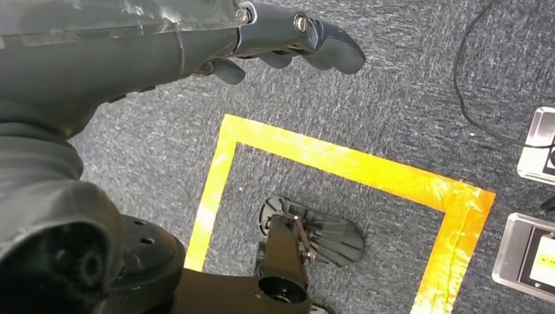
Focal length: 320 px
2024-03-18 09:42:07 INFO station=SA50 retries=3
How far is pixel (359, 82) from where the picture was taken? 63.5 cm.
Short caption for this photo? Dark robot parts above a carpeted floor
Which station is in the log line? The log line gives the station as SA50.
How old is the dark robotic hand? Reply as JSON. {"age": null, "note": "can't tell from the photo"}
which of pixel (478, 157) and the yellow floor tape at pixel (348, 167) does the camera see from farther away The yellow floor tape at pixel (348, 167).
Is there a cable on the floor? Yes, a thin dark one.
